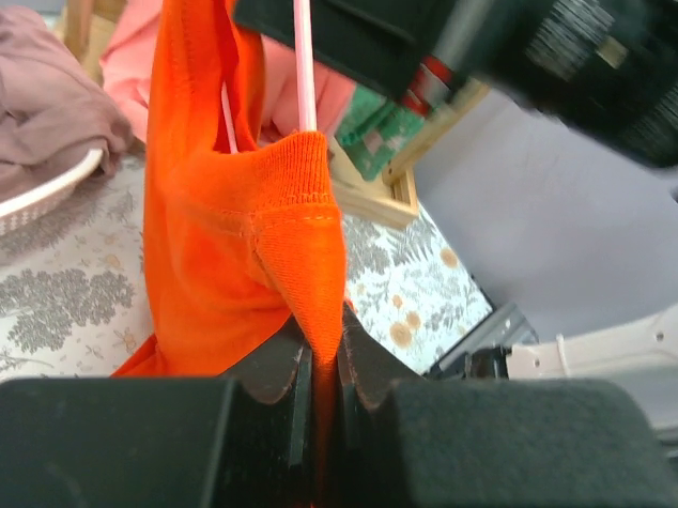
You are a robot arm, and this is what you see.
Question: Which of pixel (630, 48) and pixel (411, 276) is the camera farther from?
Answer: pixel (411, 276)

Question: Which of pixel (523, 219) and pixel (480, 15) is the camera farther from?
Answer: pixel (523, 219)

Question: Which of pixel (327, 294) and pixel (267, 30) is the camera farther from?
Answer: pixel (267, 30)

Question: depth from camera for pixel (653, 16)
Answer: about 151mm

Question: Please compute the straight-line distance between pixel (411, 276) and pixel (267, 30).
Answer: about 575mm

